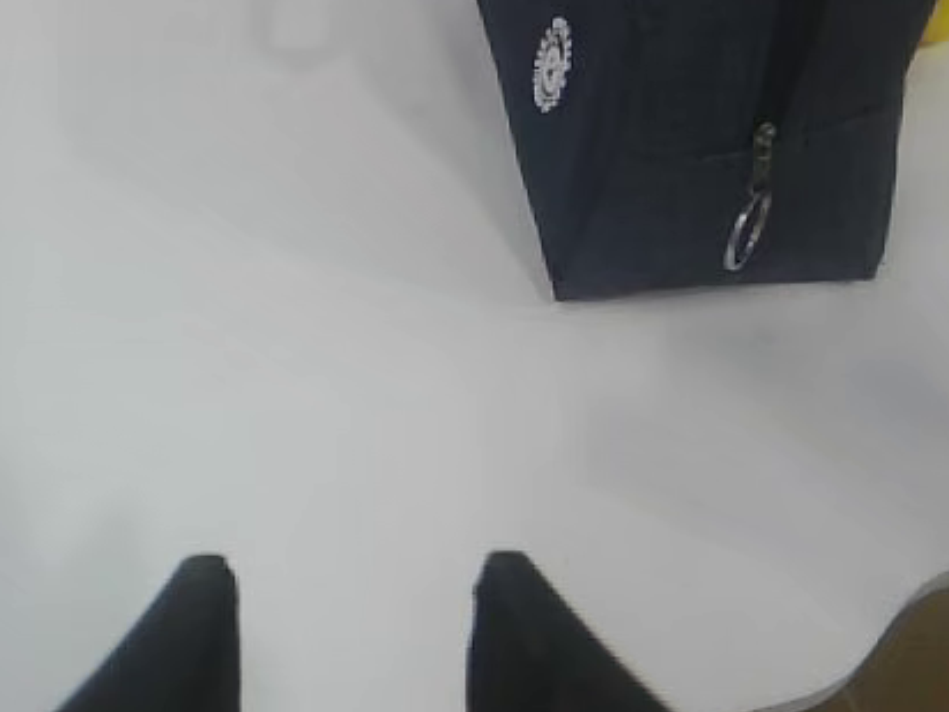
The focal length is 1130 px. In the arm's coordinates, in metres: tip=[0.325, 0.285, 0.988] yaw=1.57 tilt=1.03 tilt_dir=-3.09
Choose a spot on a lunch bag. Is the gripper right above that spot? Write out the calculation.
Lunch bag: at (699, 31)
Spot straight below the gripper: below the image
Gap right in the image ≈ 0.102 m
Gap up in the image ≈ 0.248 m
Image right, in the arm's axes = (cos(yaw), sin(yaw)) = (cos(1.57), sin(1.57)) = (0.001, 1.000)
Image up, in the arm's axes = (-sin(yaw), cos(yaw)) = (-1.000, 0.001)
Move = gap right × image right + gap up × image up = 0.102 × (0.001, 1.000) + 0.248 × (-1.000, 0.001) = (-0.248, 0.102) m
New position = tip + move = (0.325, 0.285) + (-0.248, 0.102) = (0.077, 0.387) m
Distance to move = √((-0.248)² + 0.102²) = 0.268 m
Lined up (within 0.02 m)? 0.268 ≥ 0.02, so no
